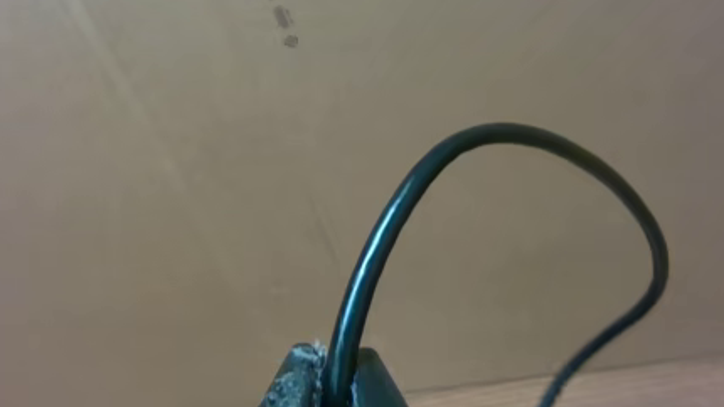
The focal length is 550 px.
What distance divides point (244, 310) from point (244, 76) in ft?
1.084

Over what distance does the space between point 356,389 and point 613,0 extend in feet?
1.548

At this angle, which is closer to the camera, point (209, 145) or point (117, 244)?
point (209, 145)

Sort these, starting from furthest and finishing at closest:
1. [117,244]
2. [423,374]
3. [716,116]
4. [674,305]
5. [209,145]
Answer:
[423,374]
[117,244]
[674,305]
[209,145]
[716,116]

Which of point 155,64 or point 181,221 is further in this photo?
point 181,221

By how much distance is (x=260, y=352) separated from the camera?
0.767 m

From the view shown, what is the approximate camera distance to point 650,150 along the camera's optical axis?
52.9cm

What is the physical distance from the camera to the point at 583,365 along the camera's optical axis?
711mm

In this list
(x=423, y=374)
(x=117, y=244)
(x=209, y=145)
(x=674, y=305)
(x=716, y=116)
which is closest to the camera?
(x=716, y=116)

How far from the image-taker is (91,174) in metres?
0.618

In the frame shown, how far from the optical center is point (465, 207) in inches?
23.32

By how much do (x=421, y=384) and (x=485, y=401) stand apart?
0.088 m

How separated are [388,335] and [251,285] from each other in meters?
0.188

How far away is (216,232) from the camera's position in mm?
650

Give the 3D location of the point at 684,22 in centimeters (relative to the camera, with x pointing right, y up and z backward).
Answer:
(27.2, 15.3, -45.6)

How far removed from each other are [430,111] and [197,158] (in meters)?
0.256

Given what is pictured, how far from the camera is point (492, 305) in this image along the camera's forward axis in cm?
67.0

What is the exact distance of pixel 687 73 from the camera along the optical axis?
18.94 inches

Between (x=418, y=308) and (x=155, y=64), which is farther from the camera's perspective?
(x=418, y=308)

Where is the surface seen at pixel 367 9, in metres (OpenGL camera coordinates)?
(0.005, 0.173, -0.477)

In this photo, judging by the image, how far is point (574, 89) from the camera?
1.644ft

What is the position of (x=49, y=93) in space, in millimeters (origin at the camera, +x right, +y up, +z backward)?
(-330, 117, -560)

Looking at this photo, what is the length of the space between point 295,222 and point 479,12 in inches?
11.95
